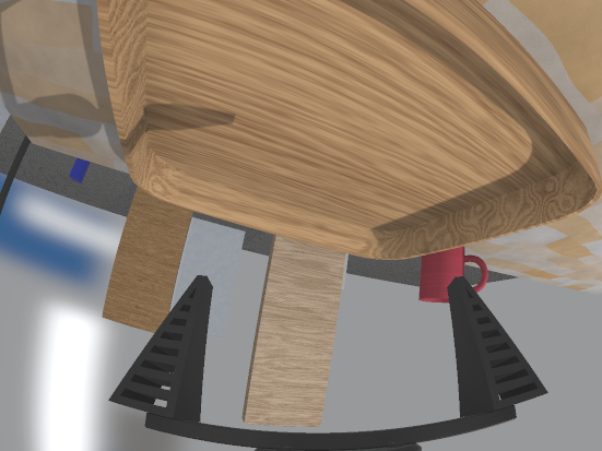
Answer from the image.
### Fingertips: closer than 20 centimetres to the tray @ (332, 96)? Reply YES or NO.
YES.

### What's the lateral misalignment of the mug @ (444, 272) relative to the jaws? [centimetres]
Best guess: 17.2 centimetres right.

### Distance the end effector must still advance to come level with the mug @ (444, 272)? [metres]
About 0.134 metres.

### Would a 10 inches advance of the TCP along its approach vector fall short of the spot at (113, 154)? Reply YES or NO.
NO.

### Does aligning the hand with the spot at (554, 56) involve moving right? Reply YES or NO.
YES.

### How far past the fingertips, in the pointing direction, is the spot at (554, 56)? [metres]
Estimated 0.074 metres.

